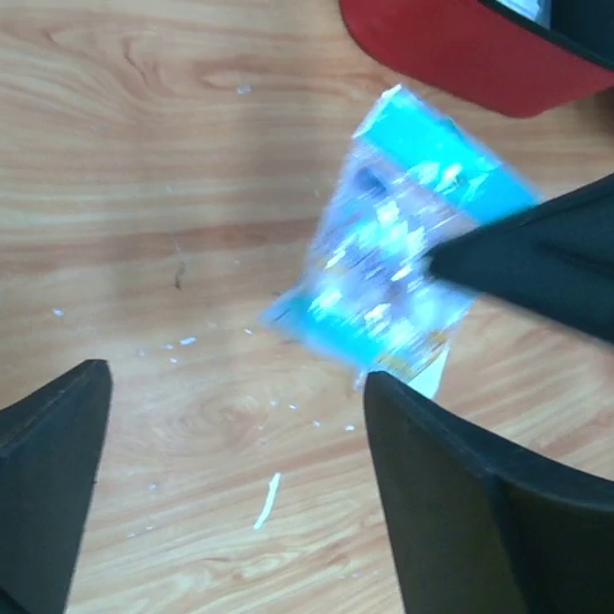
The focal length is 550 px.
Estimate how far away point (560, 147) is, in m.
0.48
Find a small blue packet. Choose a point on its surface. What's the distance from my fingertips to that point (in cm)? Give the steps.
Where the fingertips would meet: at (234, 381), depth ~ 14.9 cm
Small blue packet: at (395, 262), depth ~ 19.6 cm
Ahead = object depth - fingertip depth = 19.6 - 14.9 = 4.7 cm
Right of the fingertips ~ 5.7 cm
Down from the fingertips ~ -3.6 cm
Total distance = sqrt(ahead**2 + right**2 + down**2) = sqrt(4.7**2 + 5.7**2 + (-3.6)**2) = 8.2 cm
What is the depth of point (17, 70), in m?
0.27
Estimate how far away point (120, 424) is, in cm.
28.2
